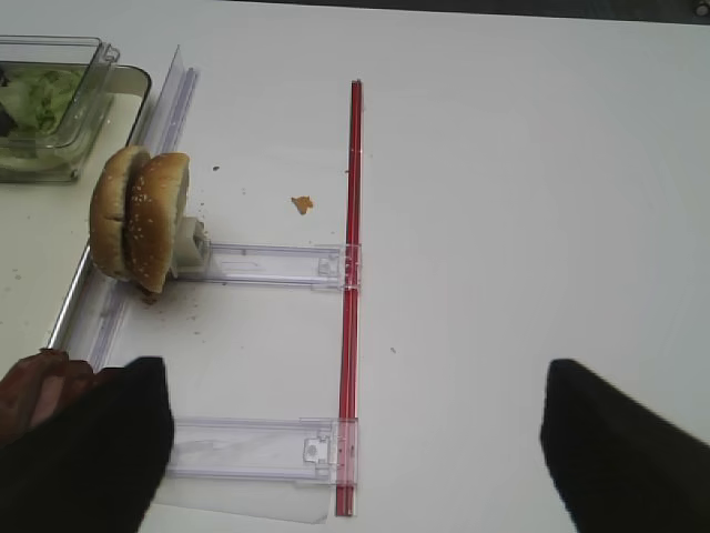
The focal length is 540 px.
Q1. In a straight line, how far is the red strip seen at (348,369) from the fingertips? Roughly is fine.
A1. roughly 247 mm

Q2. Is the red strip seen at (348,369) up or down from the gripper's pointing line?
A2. down

